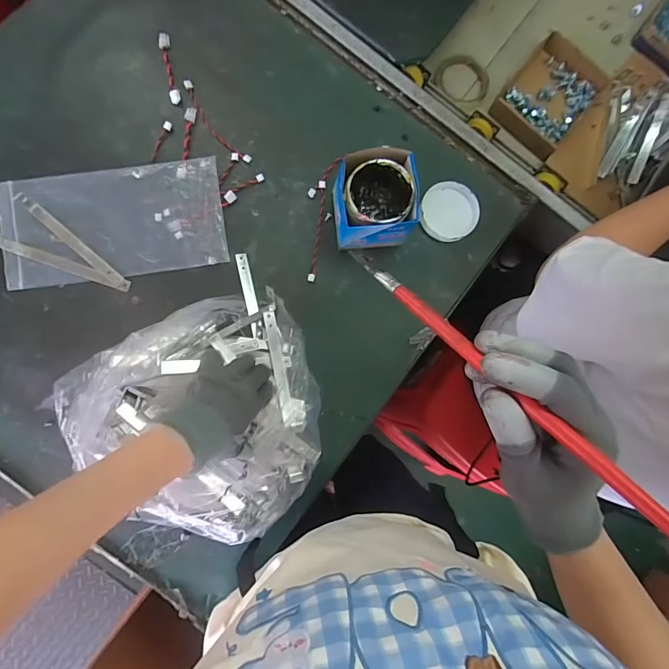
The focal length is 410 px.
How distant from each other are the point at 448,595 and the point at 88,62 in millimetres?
783

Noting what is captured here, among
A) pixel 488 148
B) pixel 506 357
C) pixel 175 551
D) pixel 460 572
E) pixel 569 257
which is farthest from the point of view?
pixel 488 148

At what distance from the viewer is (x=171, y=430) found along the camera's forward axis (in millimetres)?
365

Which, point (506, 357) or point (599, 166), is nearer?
point (506, 357)

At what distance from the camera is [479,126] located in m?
0.664

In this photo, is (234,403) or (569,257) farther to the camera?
(569,257)

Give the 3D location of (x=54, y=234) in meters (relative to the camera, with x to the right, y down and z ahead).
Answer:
(-0.389, -0.139, 0.566)

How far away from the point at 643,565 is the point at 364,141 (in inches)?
63.47

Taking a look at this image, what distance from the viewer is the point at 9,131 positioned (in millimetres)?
574

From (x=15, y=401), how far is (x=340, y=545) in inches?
19.66

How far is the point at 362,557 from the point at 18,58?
2.570 feet

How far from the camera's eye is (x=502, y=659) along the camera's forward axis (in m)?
0.213

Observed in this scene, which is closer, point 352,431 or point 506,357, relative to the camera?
point 506,357

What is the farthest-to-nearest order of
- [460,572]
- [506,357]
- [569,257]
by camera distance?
1. [569,257]
2. [460,572]
3. [506,357]

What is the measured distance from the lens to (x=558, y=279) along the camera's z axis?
473 mm

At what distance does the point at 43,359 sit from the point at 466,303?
712mm

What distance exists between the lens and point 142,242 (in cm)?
57.6

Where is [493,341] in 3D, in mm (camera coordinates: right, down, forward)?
(95, 4, 243)

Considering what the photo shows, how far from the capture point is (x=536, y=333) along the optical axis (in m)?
0.500

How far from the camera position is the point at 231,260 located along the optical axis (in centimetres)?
57.6

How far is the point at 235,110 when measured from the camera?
607mm

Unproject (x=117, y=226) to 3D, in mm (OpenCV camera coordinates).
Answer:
(-306, -153, 574)

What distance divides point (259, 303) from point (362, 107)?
0.343 meters
